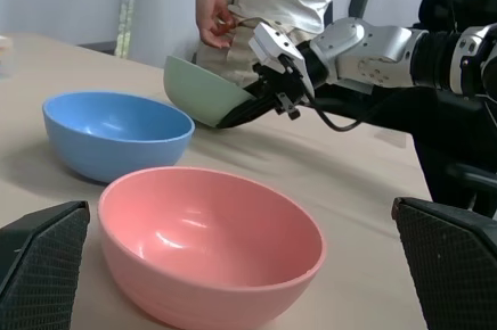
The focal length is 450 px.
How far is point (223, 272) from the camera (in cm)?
29.1
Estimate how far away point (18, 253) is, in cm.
7.1
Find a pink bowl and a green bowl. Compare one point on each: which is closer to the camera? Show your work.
Pink bowl: pixel (209, 250), depth: about 31.1 cm
Green bowl: pixel (202, 93), depth: about 54.0 cm
Depths: 31.1 < 54.0
Closer to the camera: pink bowl
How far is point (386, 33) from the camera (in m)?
0.48
